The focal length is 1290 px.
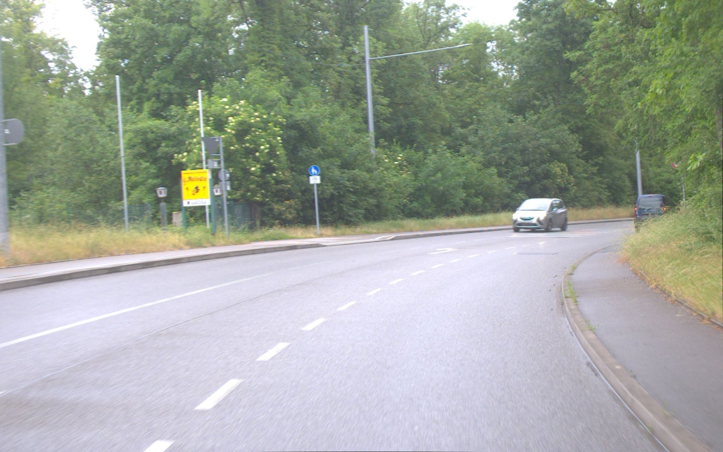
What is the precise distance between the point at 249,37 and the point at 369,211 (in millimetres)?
11430

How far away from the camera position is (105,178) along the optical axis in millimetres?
58733

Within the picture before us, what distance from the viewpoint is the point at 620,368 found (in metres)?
11.3

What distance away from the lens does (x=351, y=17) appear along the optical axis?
79194mm

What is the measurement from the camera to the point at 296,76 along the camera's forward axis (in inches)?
2262

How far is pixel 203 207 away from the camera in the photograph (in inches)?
2142

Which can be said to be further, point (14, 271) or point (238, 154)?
point (238, 154)

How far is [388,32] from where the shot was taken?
78.4m

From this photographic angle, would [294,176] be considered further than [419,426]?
Yes

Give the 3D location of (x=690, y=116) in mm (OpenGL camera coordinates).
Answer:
(7648, 2398, -29834)

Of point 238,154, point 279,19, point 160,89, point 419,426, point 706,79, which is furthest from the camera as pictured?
point 160,89

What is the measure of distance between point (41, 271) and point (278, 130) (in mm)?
29294

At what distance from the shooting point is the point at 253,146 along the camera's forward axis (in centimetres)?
5327

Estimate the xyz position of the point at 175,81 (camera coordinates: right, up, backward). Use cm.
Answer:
(-947, 717, -6647)

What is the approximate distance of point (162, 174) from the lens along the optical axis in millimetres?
54869

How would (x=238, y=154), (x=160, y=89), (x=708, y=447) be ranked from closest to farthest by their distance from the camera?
(x=708, y=447), (x=238, y=154), (x=160, y=89)

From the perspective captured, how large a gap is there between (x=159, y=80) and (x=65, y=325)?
52.8 m

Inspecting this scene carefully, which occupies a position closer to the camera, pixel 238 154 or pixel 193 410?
pixel 193 410

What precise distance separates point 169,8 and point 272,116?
1929cm

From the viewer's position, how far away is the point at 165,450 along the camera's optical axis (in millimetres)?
7871

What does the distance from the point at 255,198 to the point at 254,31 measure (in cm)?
1308

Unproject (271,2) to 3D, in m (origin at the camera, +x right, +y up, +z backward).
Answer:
(-4.21, 10.45, -62.10)

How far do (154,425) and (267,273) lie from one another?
17511mm
